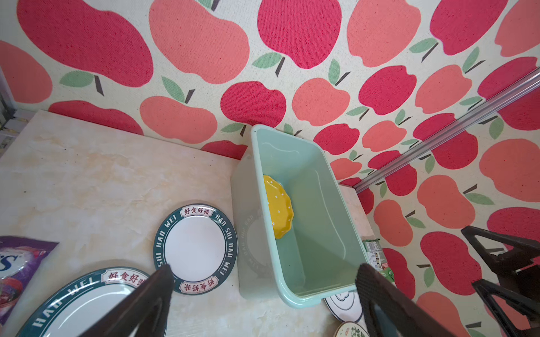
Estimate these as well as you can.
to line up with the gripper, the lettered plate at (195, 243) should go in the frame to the right.
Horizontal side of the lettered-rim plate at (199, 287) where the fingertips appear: right
